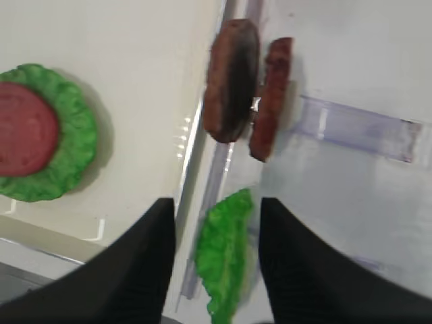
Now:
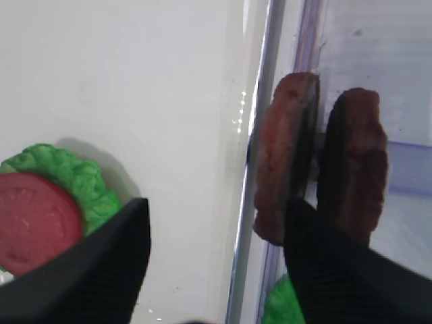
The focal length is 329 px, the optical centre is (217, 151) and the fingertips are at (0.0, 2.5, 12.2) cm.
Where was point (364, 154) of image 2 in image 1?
[275, 60]
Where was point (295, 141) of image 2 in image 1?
[233, 54]
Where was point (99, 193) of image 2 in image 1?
[78, 108]
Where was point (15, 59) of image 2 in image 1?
out of view
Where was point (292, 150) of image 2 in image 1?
[231, 58]
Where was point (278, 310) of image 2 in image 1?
[215, 226]
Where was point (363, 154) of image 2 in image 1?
[274, 60]
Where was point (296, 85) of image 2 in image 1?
[238, 22]
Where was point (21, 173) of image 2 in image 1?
[12, 84]
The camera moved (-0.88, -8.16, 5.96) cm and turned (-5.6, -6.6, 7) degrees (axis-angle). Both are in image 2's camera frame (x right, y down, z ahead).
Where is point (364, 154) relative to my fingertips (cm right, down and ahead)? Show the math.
Same point in image 1: (275, 60)
Lens distortion: small
With the camera's turn undone = (275, 60) rotated by (5.6, 6.6, -7) degrees = (303, 12)
Disparity in y = 12 - 154 = -142 px
Pixels from centre = 12 - 151 = -139 px
Depth = (focal length * move down - pixels from centre * move ahead) / disparity = (329 * (-8.16) - (-139) * 5.96) / (-142) = (-2684.64 - (-828.44)) / (-142) = -1856.2 / (-142) = 13.1 cm
Right of the camera = (x - centre x) * depth / focal length = (364 - 217) * 13.1 / 329 = 5.9 cm
Down from the camera = (y - centre y) * depth / focal length = (154 - 151) * 13.1 / 329 = 0.1 cm
From the fingertips = (right, down, depth) - fingertips = (5.9, 0.1, 13.1) - (0.0, 2.5, 12.2) = (5.9, -2.4, 0.9) cm
Is that point where the fingertips would close? no
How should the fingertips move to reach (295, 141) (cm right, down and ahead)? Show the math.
Same point in image 1: (233, 54)
Lens distortion: small
With the camera's turn undone = (233, 54) rotated by (5.6, 6.6, -7) degrees = (258, 13)
Disparity in y = 13 - 141 = -128 px
Pixels from centre = 13 - 151 = -138 px
Depth = (focal length * move down - pixels from centre * move ahead) / disparity = (329 * (-8.16) - (-138) * 5.96) / (-128) = (-2684.64 - (-822.48)) / (-128) = -1862.16 / (-128) = 14.5 cm
Right of the camera = (x - centre x) * depth / focal length = (295 - 217) * 14.5 / 329 = 3.4 cm
Down from the camera = (y - centre y) * depth / focal length = (141 - 151) * 14.5 / 329 = -0.4 cm
From the fingertips = (right, down, depth) - fingertips = (3.4, -0.4, 14.5) - (0.0, 2.5, 12.2) = (3.4, -2.9, 2.3) cm
Is that point where the fingertips would close? no
